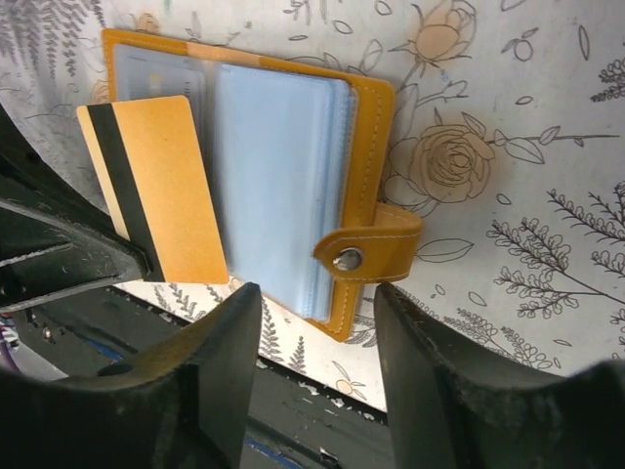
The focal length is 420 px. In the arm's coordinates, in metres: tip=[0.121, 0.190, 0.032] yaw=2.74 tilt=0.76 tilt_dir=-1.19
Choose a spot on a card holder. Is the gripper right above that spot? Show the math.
Card holder: at (380, 230)
Going straight down, the gripper lands at: (341, 274)
Gap right in the picture ≈ 0.021 m
Gap up in the picture ≈ 0.026 m
Picture right, in the arm's axes = (cos(yaw), sin(yaw)) = (cos(2.74), sin(2.74)) = (-0.920, 0.391)
Picture up, in the arm's axes = (-sin(yaw), cos(yaw)) = (-0.391, -0.920)
Move = gap right × picture right + gap up × picture up = 0.021 × (-0.920, 0.391) + 0.026 × (-0.391, -0.920) = (-0.029, -0.016) m
Target = tip + move = (0.121, 0.190) + (-0.029, -0.016) = (0.092, 0.174) m
Distance to move = √((-0.029)² + (-0.016)²) = 0.033 m
Lined up (within 0.02 m)? 0.033 ≥ 0.02, so no
